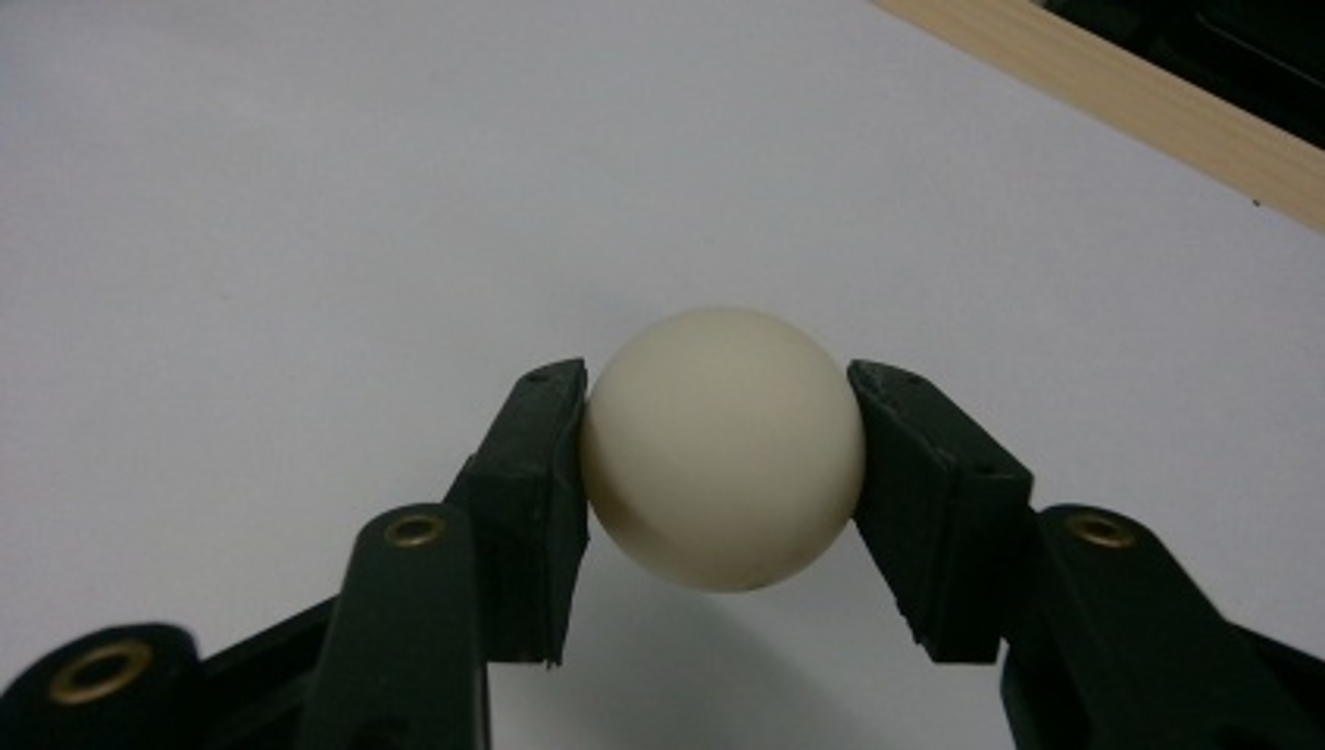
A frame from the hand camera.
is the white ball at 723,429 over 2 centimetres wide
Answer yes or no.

Yes

